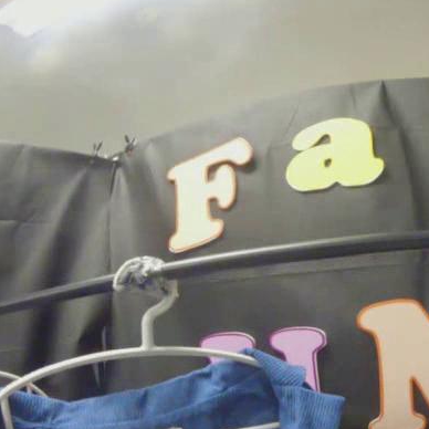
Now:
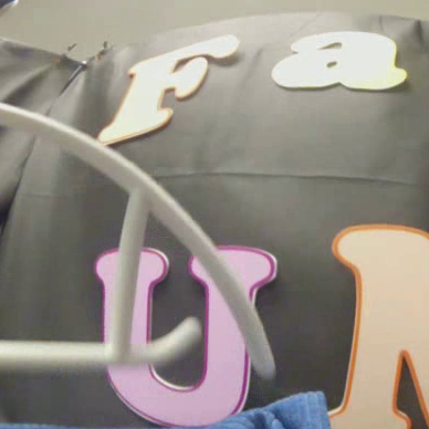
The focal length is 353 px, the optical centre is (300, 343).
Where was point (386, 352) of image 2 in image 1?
[401, 379]
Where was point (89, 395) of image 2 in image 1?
out of view
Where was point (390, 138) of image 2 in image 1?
[381, 227]
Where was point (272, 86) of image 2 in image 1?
[290, 191]
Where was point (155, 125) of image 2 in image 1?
[213, 235]
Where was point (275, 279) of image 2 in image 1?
[326, 345]
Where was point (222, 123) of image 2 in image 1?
[264, 230]
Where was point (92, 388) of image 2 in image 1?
out of view
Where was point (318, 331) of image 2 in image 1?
[359, 371]
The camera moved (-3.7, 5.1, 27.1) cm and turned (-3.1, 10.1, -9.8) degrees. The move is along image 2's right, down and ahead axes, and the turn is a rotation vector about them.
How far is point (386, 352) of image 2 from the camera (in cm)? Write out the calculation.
Match in image 1: (401, 379)
Lens distortion: too large to triangulate
Depth ≈ 41.8 cm
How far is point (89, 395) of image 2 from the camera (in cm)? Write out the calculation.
Match in image 1: out of view, so can't triangulate
Depth ≈ 49.3 cm
